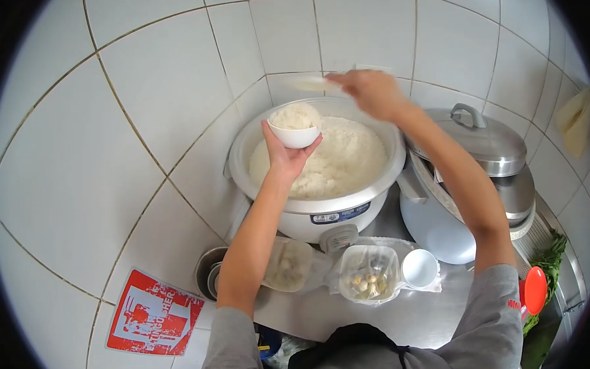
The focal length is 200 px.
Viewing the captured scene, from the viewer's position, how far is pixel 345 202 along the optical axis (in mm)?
375

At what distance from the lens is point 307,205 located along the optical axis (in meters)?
0.392

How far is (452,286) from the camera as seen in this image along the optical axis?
1.309 ft

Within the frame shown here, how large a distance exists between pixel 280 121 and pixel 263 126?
40 millimetres

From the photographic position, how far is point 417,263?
45.5 cm

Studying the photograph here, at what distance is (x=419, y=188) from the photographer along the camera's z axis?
407 millimetres

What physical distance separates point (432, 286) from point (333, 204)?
1.363 ft

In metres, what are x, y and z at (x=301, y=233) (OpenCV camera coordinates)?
(0.017, 0.132, 0.532)

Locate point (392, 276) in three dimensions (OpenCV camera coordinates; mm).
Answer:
(253, 240, 444)

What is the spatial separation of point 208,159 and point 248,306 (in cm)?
38.0

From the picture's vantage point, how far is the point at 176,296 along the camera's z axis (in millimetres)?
403

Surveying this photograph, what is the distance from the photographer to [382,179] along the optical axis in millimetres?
383

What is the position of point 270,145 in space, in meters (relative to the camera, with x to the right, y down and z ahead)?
(-0.043, -0.070, 0.357)

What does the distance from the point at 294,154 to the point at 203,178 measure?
0.850ft

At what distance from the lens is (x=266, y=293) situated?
0.554 m

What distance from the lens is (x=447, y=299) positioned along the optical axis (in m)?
0.383
